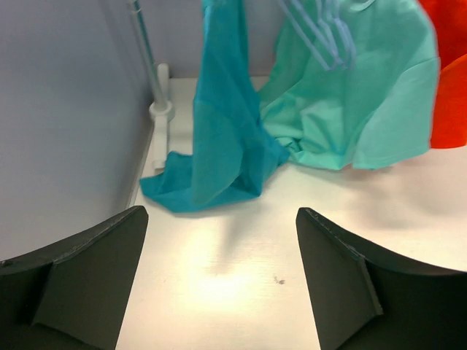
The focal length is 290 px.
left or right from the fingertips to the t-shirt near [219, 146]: Left
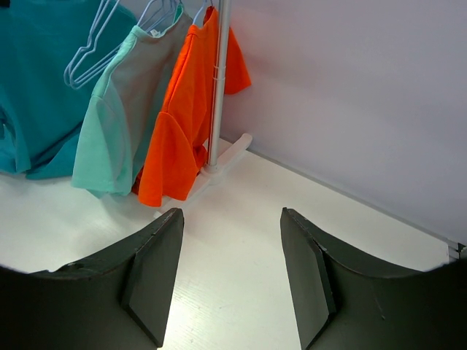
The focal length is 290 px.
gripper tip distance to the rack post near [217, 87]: 42.6 cm
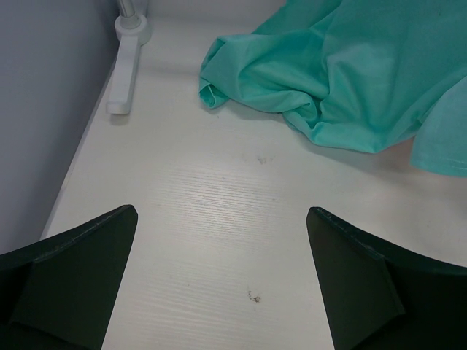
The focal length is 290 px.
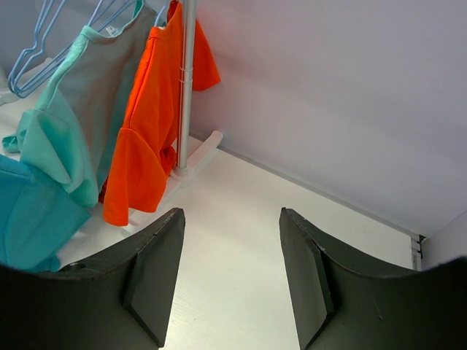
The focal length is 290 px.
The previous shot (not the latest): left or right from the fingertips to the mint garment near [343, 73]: Right
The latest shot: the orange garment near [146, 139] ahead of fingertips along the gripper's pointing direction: 21.4 cm
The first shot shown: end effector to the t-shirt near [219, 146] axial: 19.3 cm
